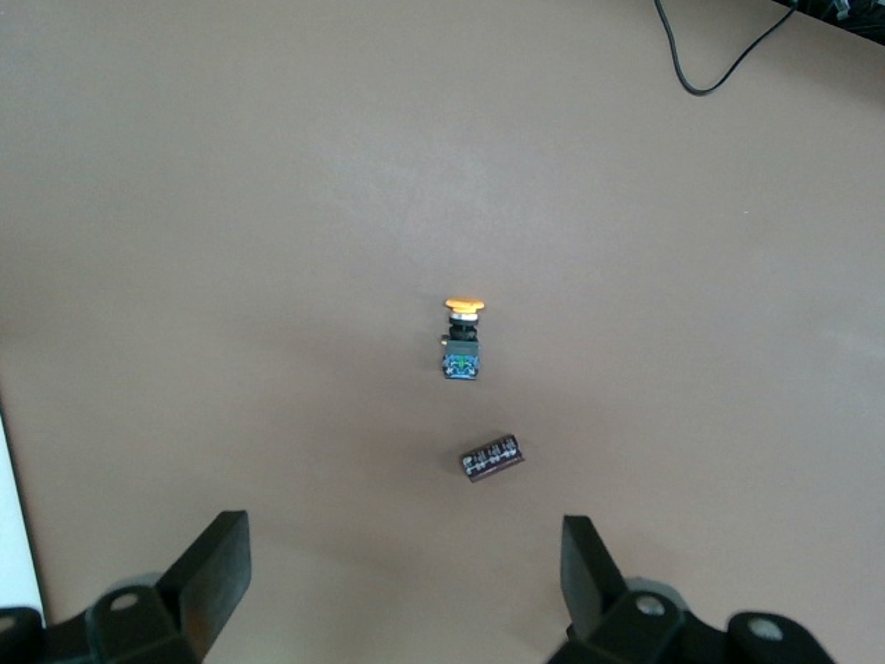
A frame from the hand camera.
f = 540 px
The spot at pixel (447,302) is 2.6 centimeters above the table.
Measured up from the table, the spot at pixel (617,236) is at 0.0 centimeters.
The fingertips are 40.1 centimeters off the table.
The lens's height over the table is 55.6 centimeters.
